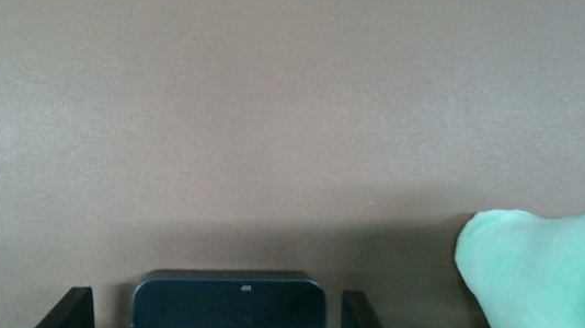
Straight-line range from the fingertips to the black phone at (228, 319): 0.7 centimeters.
